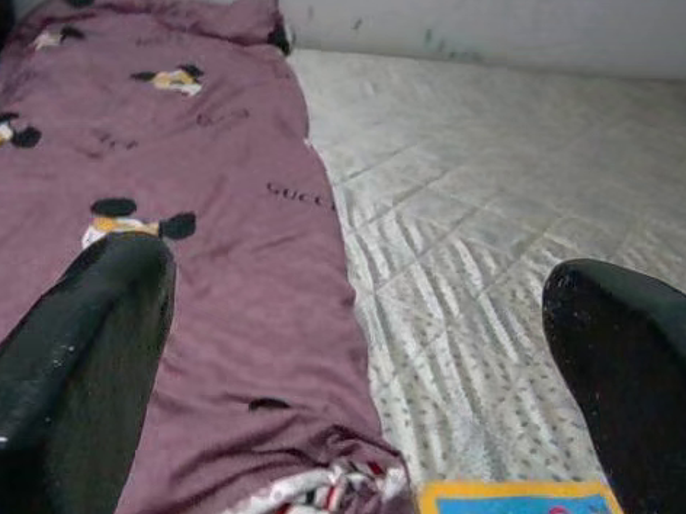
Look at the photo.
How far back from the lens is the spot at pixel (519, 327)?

Maybe 67.2 centimetres.

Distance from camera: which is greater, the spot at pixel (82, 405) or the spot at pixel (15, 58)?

The spot at pixel (15, 58) sits farther back.

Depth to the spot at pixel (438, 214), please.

Roughly 84.8 centimetres.

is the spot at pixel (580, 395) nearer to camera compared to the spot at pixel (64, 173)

yes

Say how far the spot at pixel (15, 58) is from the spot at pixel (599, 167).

Roughly 109.2 centimetres.

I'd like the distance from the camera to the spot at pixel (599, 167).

Somewhere near 107.2 centimetres.

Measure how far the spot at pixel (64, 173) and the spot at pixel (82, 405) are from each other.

About 77.1 centimetres.

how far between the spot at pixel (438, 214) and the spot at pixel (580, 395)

Around 76.5 centimetres, point to point.

